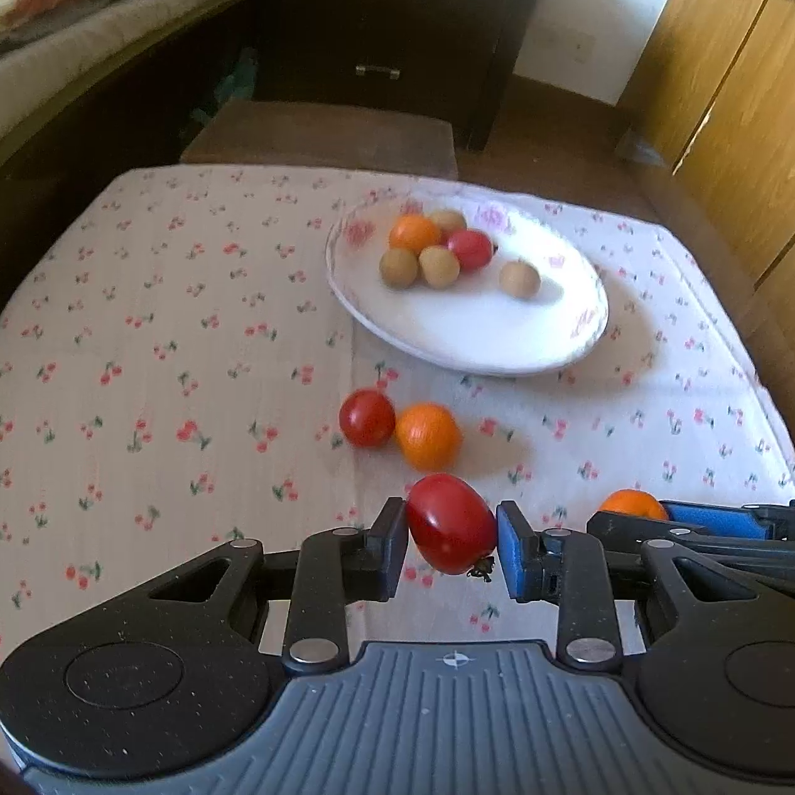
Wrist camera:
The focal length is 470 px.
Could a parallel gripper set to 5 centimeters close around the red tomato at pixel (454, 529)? yes
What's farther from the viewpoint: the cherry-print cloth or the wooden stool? the wooden stool
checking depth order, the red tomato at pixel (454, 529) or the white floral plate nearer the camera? the red tomato
